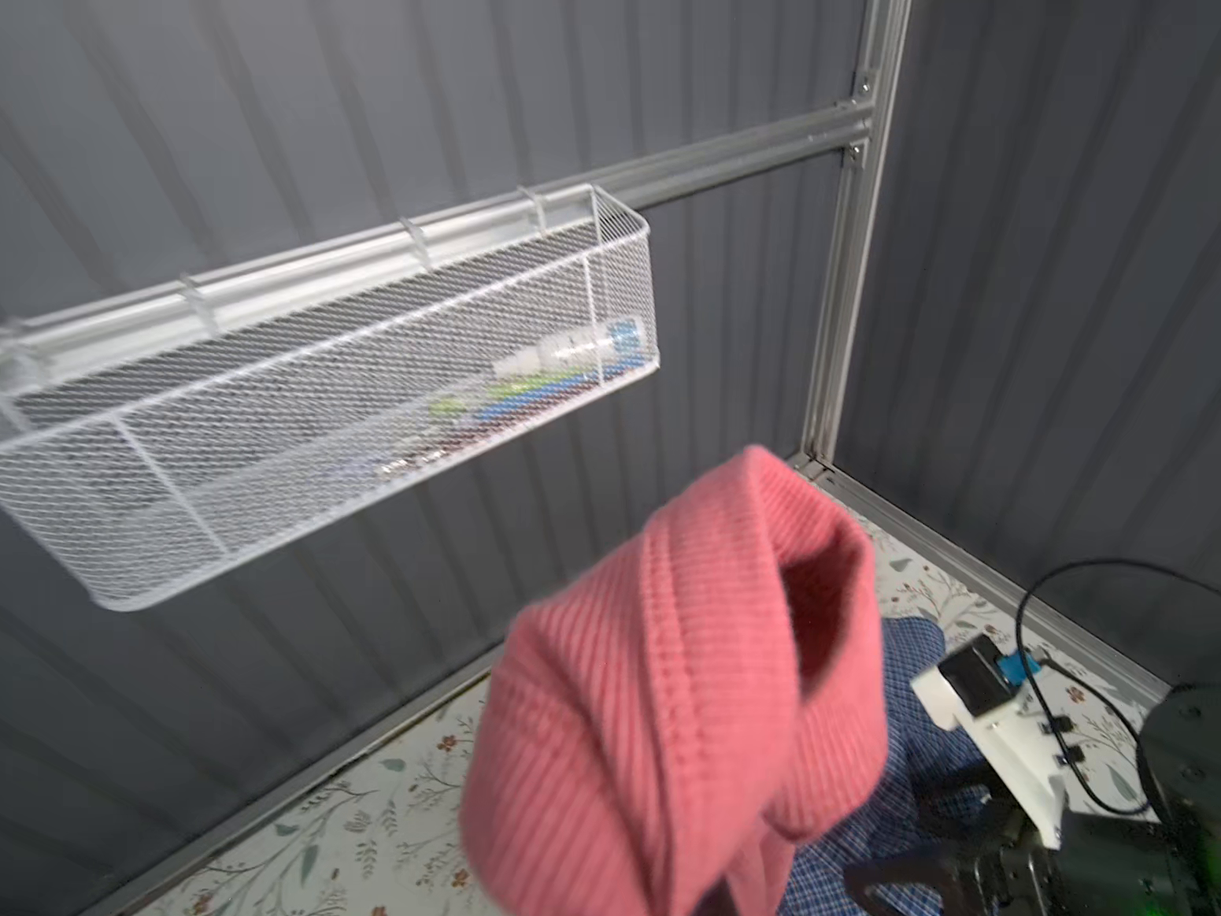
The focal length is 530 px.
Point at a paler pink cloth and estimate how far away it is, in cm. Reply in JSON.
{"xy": [650, 815], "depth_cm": 7.2}
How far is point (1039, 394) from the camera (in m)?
0.598
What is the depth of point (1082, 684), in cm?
58.2
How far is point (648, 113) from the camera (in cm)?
46.7
